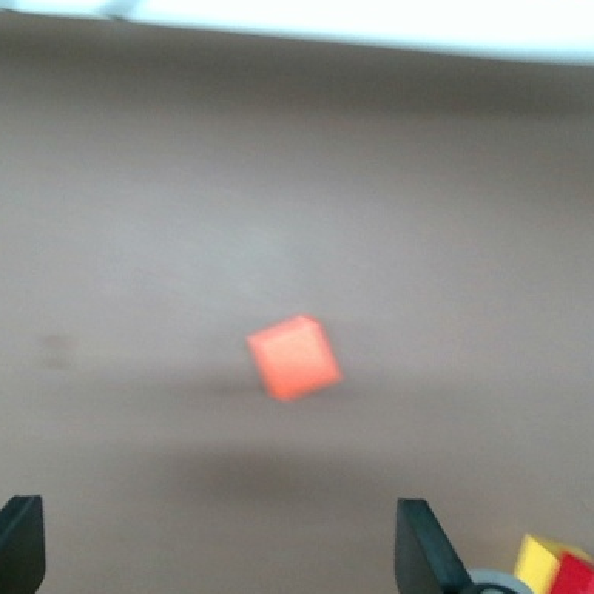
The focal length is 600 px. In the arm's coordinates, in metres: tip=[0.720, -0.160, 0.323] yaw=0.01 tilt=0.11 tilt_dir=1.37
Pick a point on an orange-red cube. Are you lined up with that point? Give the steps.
Orange-red cube: at (293, 355)
Going straight down, the gripper lands at: (239, 366)
Gap right in the image ≈ 0.042 m
Gap up in the image ≈ 0.014 m
Image right, in the arm's axes = (cos(yaw), sin(yaw)) = (cos(0.01), sin(0.01)) = (1.000, 0.010)
Image up, in the arm's axes = (-sin(yaw), cos(yaw)) = (-0.010, 1.000)
Move = gap right × image right + gap up × image up = 0.042 × (1.000, 0.010) + 0.014 × (-0.010, 1.000) = (0.042, 0.014) m
New position = tip + move = (0.720, -0.160) + (0.042, 0.014) = (0.762, -0.146) m
Length of the move = √(0.042² + 0.014²) = 0.044 m
Lined up (within 0.02 m)? 0.044 ≥ 0.02, so no
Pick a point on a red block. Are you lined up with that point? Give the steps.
Red block: at (585, 587)
Going straight down, the gripper lands at: (239, 366)
Gap right in the image ≈ 0.242 m
Gap up in the image ≈ -0.149 m
Image right, in the arm's axes = (cos(yaw), sin(yaw)) = (cos(0.01), sin(0.01)) = (1.000, 0.010)
Image up, in the arm's axes = (-sin(yaw), cos(yaw)) = (-0.010, 1.000)
Move = gap right × image right + gap up × image up = 0.242 × (1.000, 0.010) + (-0.149) × (-0.010, 1.000) = (0.243, -0.147) m
New position = tip + move = (0.720, -0.160) + (0.243, -0.147) = (0.963, -0.307) m
Length of the move = √(0.243² + (-0.147)²) = 0.284 m
Lined up (within 0.02 m)? 0.284 ≥ 0.02, so no
